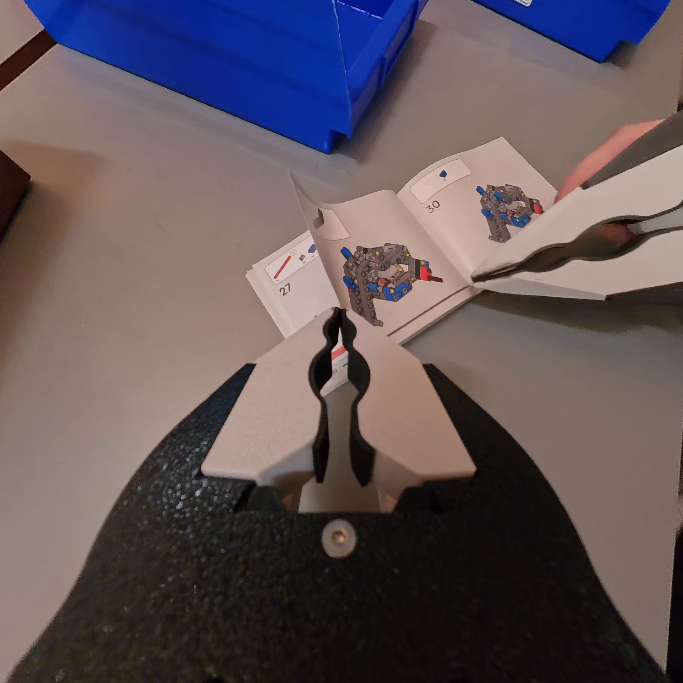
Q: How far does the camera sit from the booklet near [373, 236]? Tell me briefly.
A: Measured from the camera, the booklet near [373, 236] is 20.2 centimetres away.
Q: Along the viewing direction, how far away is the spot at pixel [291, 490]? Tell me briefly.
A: The z-distance from the camera to the spot at pixel [291, 490] is 7.1 centimetres.
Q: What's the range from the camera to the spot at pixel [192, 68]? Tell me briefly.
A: The spot at pixel [192, 68] is at a depth of 21.9 centimetres.
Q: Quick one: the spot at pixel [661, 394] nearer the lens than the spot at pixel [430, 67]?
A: Yes
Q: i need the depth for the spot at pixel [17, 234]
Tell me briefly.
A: Looking through the camera, the spot at pixel [17, 234] is about 20.2 centimetres away.
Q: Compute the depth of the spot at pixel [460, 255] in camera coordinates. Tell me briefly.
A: From where the picture was taken, the spot at pixel [460, 255] is about 22.0 centimetres away.
